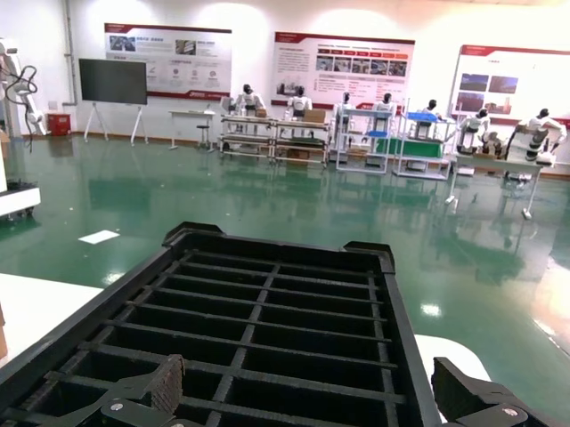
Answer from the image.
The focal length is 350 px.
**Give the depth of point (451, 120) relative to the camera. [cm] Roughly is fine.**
578cm.

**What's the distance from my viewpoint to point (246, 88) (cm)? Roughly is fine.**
610cm.

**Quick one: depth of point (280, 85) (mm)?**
6538mm.

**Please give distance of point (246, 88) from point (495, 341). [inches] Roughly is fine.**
214in.

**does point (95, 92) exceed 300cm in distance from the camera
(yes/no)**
Yes.

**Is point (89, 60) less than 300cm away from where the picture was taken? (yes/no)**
No.

